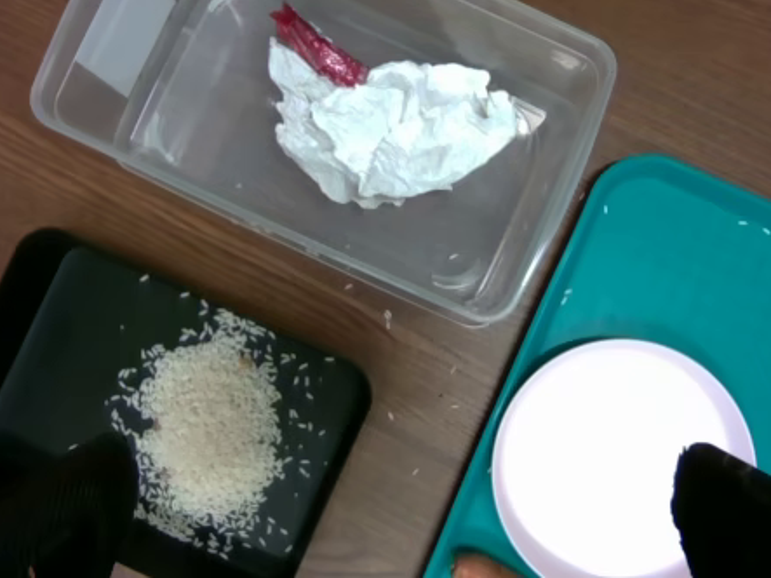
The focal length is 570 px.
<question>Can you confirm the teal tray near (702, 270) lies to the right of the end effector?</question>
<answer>Yes</answer>
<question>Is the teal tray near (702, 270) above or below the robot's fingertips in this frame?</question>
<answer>Above</answer>
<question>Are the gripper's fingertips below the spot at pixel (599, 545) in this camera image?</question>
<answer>No</answer>
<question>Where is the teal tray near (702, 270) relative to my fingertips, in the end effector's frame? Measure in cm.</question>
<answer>Right by 22.3 cm, down by 11.9 cm, forward by 31.1 cm</answer>
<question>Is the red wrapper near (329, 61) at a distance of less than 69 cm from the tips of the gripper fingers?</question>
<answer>Yes</answer>
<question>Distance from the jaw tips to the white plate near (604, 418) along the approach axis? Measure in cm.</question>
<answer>About 25.4 cm</answer>
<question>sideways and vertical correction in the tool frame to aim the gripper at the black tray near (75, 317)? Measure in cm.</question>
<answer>Left by 25.0 cm, down by 14.9 cm</answer>
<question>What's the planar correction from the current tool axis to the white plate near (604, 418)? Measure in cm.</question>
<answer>Right by 14.5 cm, down by 21.2 cm</answer>
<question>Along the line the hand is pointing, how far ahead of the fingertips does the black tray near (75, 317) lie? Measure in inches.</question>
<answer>About 11.5 in</answer>
